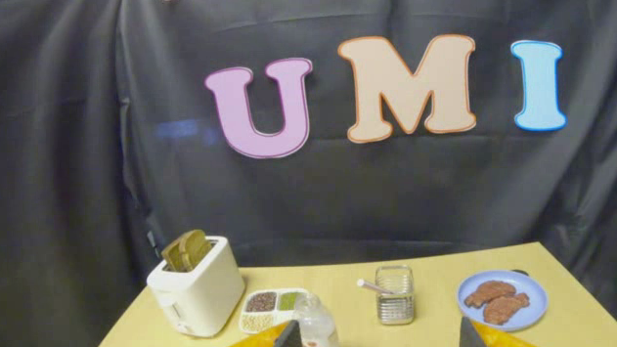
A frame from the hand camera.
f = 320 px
Query: Give me the depth of the white toaster near (x=198, y=289). Give it in millimetres. Reply in plain English.
Result: Roughly 547 mm from the viewpoint.
Query: Give me the depth of the blue plate near (x=471, y=287). Give it in millimetres. Reply in plain English.
Result: Roughly 583 mm from the viewpoint.
Query: Give me the depth of point (x=602, y=126). Give it in millimetres. Reply in plain English.
Result: Roughly 673 mm from the viewpoint.
Query: Give me the depth of point (x=601, y=76). Give it in millimetres. Reply in plain English.
Result: Roughly 623 mm from the viewpoint.
Query: Give me the depth of point (x=445, y=29). Give it in millimetres. Reply in plain English.
Result: Roughly 721 mm from the viewpoint.
Query: Give me the depth of point (x=199, y=271). Give it in millimetres. Reply in plain English.
Result: Roughly 571 mm from the viewpoint.
Query: the depth at point (x=324, y=345)? Give it in millimetres. Reply in plain English.
Result: It's roughly 402 mm from the lens.
Query: What's the camera depth reading for point (x=589, y=157)? Give it in millimetres. Reply in plain English.
Result: 713 mm from the camera.
